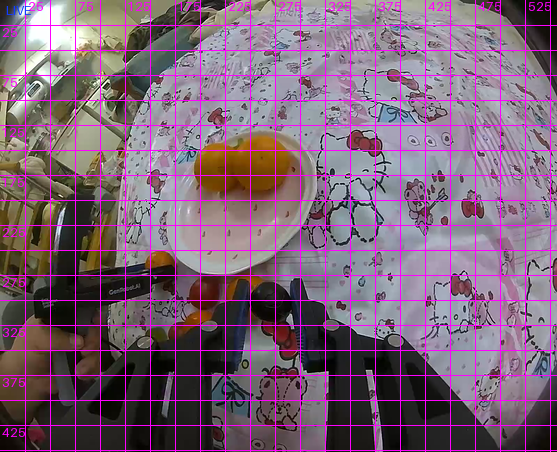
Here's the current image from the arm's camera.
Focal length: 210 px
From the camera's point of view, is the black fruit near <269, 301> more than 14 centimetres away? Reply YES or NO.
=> NO.
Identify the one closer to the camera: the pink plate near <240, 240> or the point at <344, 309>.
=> point at <344, 309>
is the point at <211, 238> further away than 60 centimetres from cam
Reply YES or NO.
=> NO.
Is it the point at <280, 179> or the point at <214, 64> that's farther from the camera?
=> point at <214, 64>
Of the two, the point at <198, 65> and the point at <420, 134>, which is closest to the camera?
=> point at <420, 134>
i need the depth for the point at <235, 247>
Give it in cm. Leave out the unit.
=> 24.0
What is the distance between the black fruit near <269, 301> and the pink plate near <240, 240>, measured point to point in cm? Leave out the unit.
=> 14.0
